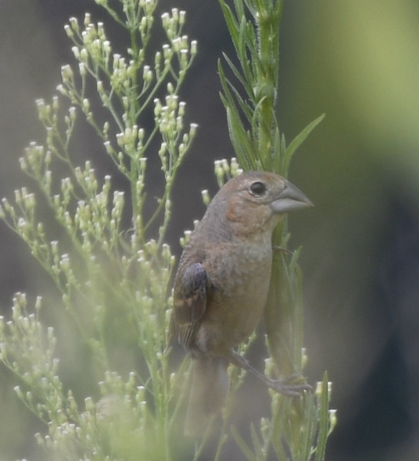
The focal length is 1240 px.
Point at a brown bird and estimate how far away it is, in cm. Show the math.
Location: (228, 284)
Endpoints: (194, 433), (255, 171)
Apparent size = √((255 − 194)² + (433 − 171)²) = 269 px
Actual size ≈ 14.2 cm
Distance = focal length × actual size / apparent size = 1240 × 14.2 / 269 = 65.5 cm
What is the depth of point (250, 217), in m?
0.630
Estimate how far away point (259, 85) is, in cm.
54.6
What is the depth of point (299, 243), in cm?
89.7
